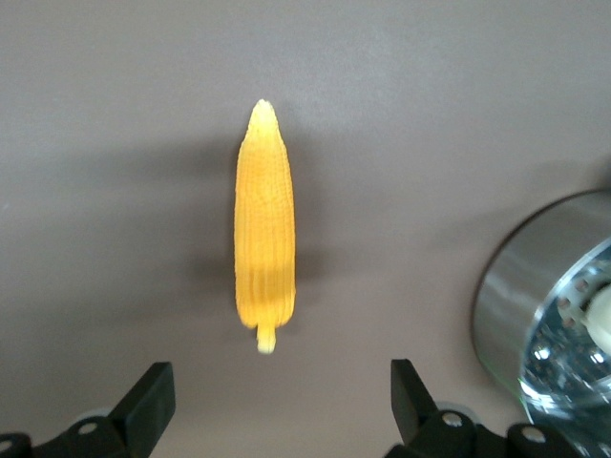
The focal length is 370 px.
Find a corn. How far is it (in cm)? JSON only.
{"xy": [263, 223], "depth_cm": 27.4}
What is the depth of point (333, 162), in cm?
30.2
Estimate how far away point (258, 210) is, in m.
0.27
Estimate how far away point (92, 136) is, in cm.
28.6
